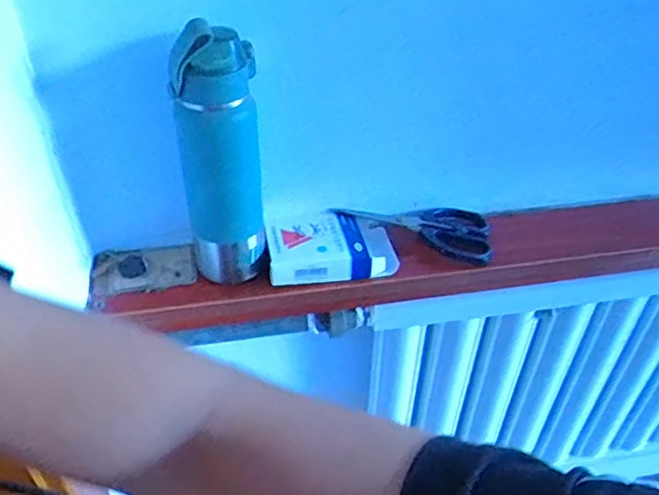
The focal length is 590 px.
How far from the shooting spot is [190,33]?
475mm

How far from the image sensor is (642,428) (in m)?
1.20

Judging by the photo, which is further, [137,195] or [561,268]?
[561,268]

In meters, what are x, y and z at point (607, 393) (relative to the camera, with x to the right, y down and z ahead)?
(0.511, 0.269, 1.085)

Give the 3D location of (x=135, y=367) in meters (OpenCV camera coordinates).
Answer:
(-0.081, 0.050, 0.247)

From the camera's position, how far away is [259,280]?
662 mm

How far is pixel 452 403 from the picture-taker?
3.111 ft

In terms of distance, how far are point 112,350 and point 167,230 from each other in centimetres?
44.6

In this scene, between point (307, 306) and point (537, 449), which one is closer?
point (307, 306)

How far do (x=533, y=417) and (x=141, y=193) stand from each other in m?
0.83

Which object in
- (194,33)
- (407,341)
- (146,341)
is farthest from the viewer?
(407,341)

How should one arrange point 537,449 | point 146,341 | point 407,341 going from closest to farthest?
point 146,341
point 407,341
point 537,449

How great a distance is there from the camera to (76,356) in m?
0.24

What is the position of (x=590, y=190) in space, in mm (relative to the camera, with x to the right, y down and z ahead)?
(378, -82, 856)

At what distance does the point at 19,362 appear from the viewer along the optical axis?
0.23 m

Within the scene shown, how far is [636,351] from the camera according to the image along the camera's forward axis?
39.67 inches

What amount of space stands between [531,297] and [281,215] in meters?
0.36

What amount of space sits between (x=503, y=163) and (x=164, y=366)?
2.293ft

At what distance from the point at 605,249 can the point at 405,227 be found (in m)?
0.26

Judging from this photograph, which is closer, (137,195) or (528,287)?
(137,195)

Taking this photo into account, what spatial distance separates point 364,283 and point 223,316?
0.16 m

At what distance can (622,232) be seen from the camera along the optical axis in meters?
0.76

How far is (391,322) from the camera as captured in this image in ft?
2.57
